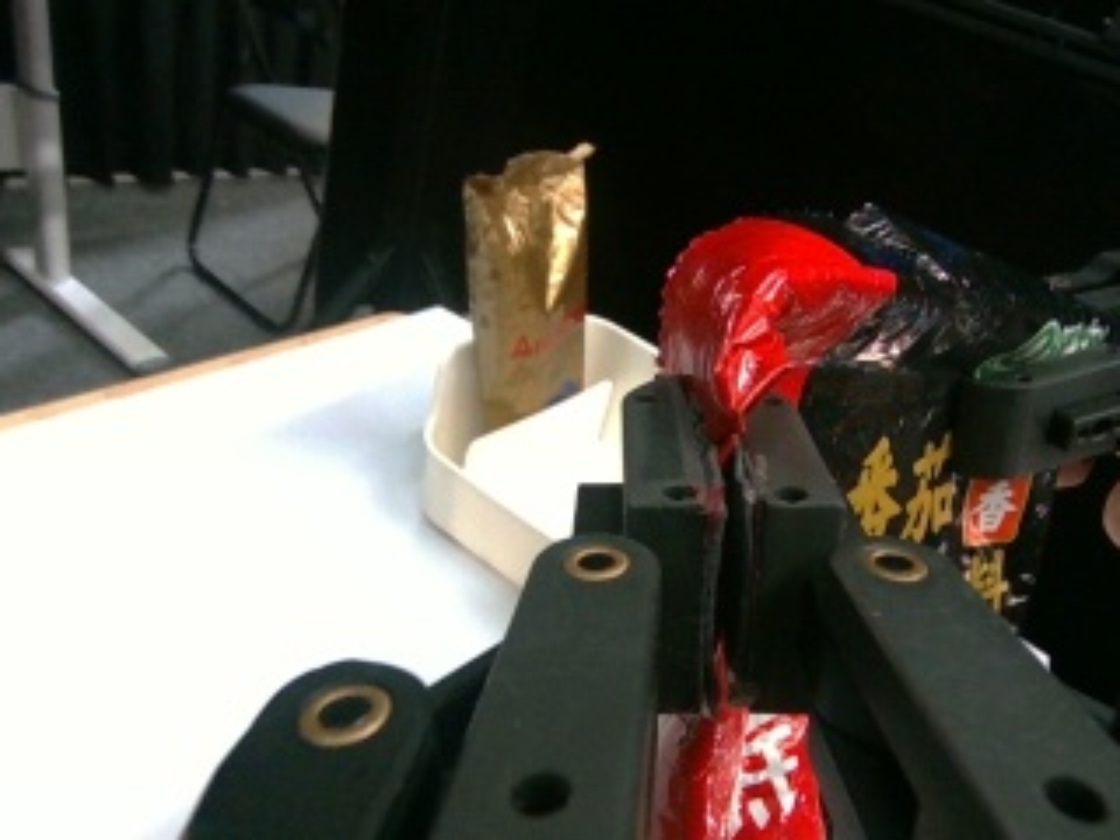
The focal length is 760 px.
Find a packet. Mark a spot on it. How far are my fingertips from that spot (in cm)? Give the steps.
Where the fingertips would meet: at (694, 471), depth: about 11.4 cm
Packet: at (523, 201), depth: about 36.2 cm
Forward = object depth - fingertip depth = 36.2 - 11.4 = 24.8 cm
Right of the fingertips: about -6.1 cm
Down from the fingertips: about -11.2 cm
Distance = sqrt(forward^2 + right^2 + down^2) = sqrt(24.8^2 + (-6.1)^2 + (-11.2)^2) = 27.9 cm
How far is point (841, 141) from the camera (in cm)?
91.1
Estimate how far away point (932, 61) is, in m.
0.839
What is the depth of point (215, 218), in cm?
208.4
